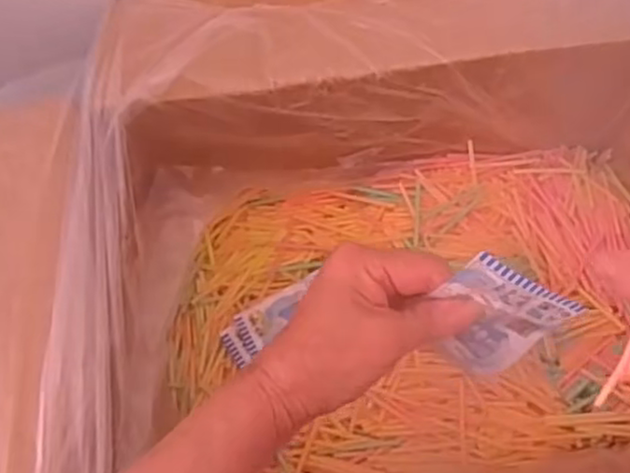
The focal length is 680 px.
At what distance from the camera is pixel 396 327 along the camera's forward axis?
13.44 inches

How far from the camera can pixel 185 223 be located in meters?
0.444

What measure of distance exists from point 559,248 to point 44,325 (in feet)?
1.264

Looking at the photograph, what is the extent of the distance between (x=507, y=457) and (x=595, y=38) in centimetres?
30.2

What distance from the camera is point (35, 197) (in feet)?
1.313

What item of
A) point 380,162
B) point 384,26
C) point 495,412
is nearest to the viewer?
point 384,26

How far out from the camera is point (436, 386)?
20.36 inches

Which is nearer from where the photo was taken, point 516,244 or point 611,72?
point 611,72

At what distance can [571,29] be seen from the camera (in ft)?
1.395

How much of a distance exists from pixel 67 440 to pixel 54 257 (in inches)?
3.86

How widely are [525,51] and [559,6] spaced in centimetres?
5.1

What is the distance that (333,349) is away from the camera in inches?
13.28

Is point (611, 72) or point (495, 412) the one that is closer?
point (611, 72)

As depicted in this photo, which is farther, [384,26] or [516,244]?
[516,244]

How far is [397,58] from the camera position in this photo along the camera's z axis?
0.423 m

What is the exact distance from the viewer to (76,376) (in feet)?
1.238

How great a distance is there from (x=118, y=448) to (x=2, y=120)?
0.669 ft

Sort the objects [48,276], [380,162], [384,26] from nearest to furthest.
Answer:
[48,276], [384,26], [380,162]

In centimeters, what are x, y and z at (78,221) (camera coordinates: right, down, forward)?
(-13.2, -0.9, 39.9)

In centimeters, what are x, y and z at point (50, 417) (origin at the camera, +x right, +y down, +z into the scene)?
(-13.5, 9.3, 36.7)

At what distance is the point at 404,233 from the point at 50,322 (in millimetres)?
287

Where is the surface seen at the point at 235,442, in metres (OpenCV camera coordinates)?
(-0.037, 0.096, 0.325)

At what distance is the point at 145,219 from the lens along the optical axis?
0.439 metres
